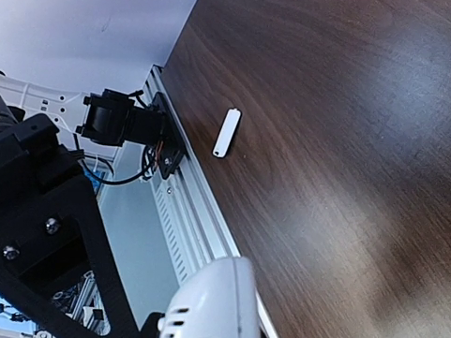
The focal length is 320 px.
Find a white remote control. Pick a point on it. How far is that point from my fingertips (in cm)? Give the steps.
Where the fingertips would meet: at (200, 326), depth ≈ 9.2 cm
White remote control: at (231, 123), depth ≈ 39.2 cm
Forward = object depth − fingertip depth = 39.2 − 9.2 = 30.0 cm
Right of the fingertips ≈ 4.3 cm
Down from the fingertips ≈ -9.6 cm
Total distance = √(forward² + right² + down²) = √(30.0² + 4.3² + (-9.6)²) = 31.8 cm
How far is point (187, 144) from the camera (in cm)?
48.7
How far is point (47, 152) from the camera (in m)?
0.127
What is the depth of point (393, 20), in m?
0.210
